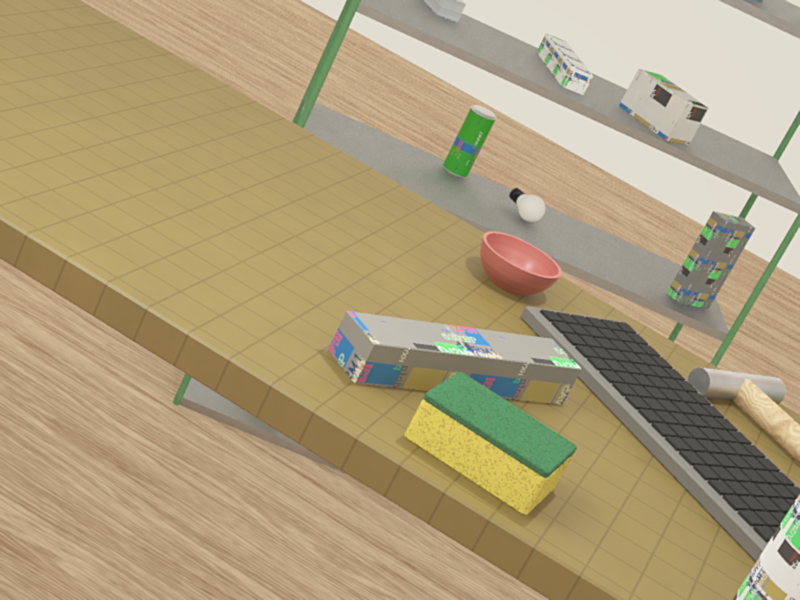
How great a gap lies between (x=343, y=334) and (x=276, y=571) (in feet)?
5.052

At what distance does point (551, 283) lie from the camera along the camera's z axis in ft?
4.809

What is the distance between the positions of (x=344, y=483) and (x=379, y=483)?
1.927 metres

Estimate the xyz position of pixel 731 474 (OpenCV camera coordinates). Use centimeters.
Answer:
(26.6, 14.0, 128.3)

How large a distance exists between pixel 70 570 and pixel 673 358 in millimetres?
1228

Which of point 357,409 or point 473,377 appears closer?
point 357,409

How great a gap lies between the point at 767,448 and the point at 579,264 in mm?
1489

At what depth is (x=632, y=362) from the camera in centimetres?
141.0

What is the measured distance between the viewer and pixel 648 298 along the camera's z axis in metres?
2.893

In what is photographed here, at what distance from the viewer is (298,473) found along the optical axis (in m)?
2.969

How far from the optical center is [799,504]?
3.397ft

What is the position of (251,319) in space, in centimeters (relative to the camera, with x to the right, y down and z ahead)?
(-11.0, 1.4, 118.6)

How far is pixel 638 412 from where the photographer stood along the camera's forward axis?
1.318 m

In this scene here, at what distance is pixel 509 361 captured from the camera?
1.237 metres

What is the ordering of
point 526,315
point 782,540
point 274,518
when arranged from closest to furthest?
1. point 782,540
2. point 526,315
3. point 274,518

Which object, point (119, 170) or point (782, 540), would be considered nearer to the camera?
point (782, 540)

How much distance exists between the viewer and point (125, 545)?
2532mm
